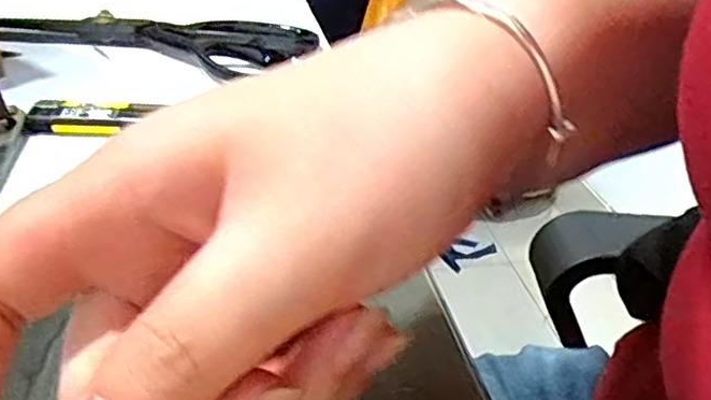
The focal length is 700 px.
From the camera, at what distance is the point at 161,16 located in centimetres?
73.1

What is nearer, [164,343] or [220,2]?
[164,343]

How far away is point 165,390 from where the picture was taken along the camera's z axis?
127 millimetres

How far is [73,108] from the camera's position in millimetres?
335

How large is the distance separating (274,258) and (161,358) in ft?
0.09

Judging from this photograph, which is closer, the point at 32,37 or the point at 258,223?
the point at 258,223

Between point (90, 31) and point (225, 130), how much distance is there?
0.34m

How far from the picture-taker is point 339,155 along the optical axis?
13.9cm

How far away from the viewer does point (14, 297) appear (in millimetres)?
151

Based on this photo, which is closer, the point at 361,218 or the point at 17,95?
the point at 361,218

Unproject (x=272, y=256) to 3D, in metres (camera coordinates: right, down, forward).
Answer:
(-0.016, 0.011, 0.131)

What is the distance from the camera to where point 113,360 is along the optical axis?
0.429ft

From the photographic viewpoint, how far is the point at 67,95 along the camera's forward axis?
41.2 centimetres

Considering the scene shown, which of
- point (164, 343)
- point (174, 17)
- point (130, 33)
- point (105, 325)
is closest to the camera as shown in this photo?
point (164, 343)

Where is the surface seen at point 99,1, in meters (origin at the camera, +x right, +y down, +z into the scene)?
(-0.252, -0.195, 0.688)

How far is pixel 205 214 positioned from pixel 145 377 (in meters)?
0.04

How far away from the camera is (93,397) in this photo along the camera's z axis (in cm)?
13.1

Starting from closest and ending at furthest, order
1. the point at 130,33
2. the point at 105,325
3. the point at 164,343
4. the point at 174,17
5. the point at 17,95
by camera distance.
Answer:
the point at 164,343
the point at 105,325
the point at 17,95
the point at 130,33
the point at 174,17

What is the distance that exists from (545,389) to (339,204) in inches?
10.40

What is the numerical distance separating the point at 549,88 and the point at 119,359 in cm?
12.0

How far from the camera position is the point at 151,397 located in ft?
0.42

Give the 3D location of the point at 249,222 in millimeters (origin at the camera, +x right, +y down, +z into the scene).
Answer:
(-20, 4, 135)
